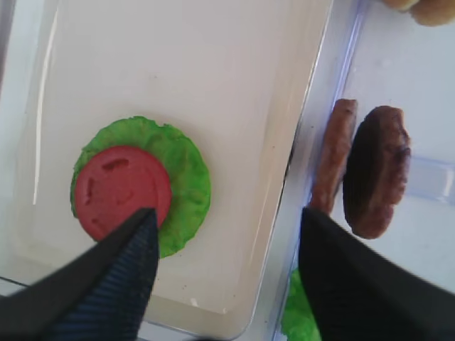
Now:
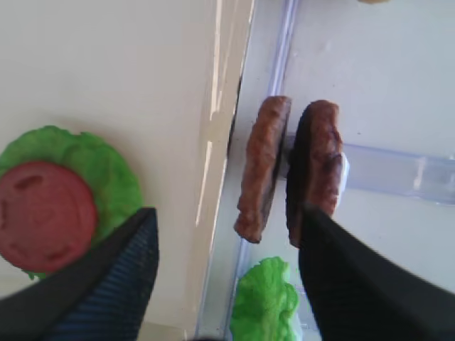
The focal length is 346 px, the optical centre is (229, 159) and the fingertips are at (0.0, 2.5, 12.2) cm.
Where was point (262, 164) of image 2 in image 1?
[339, 152]
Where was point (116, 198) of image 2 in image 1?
[190, 185]
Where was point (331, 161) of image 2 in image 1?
[402, 152]
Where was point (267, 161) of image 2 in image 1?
[344, 150]
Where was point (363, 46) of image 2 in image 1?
[419, 64]
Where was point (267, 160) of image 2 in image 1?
[344, 149]
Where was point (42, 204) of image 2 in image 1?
[124, 185]
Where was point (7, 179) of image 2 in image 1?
[96, 160]
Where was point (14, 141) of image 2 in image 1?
[106, 128]
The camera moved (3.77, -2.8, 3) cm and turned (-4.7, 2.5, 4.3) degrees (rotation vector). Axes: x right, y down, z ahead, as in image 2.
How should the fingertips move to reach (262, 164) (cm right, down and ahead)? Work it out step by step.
Match in image 1: (339, 152)
Lens distortion: small
Without the rotation = (339, 152) rotated by (4.7, -2.5, -4.3) degrees = (321, 116)
Shift in x = 321 - 262 = 59 px
Pixels from centre = 321 - 229 = 92 px
Depth = (focal length * move right - pixels from centre * move ahead) / shift = (346 * 3.77 - 92 * 3) / 59 = (1304.42 - 276) / 59 = 1028.42 / 59 = 17.4 cm
Right of the camera = (x - centre x) * depth / focal length = (262 - 229) * 17.4 / 346 = 1.7 cm
Down from the camera = (y - centre y) * depth / focal length = (164 - 159) * 17.4 / 346 = 0.3 cm
From the fingertips = (right, down, depth) - fingertips = (1.7, 0.3, 17.4) - (0.0, 2.5, 12.2) = (1.7, -2.2, 5.2) cm
Between the fingers? no
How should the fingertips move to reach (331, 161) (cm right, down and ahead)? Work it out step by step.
Match in image 1: (402, 152)
Lens distortion: small
Without the rotation = (402, 152) rotated by (4.7, -2.5, -4.3) degrees = (383, 112)
Shift in x = 383 - 331 = 52 px
Pixels from centre = 383 - 229 = 154 px
Depth = (focal length * move right - pixels from centre * move ahead) / shift = (346 * 3.77 - 154 * 3) / 52 = (1304.42 - 462) / 52 = 842.42 / 52 = 16.2 cm
Right of the camera = (x - centre x) * depth / focal length = (331 - 229) * 16.2 / 346 = 4.8 cm
Down from the camera = (y - centre y) * depth / focal length = (161 - 159) * 16.2 / 346 = 0.1 cm
From the fingertips = (right, down, depth) - fingertips = (4.8, 0.1, 16.2) - (0.0, 2.5, 12.2) = (4.8, -2.4, 4.0) cm
Between the fingers? no
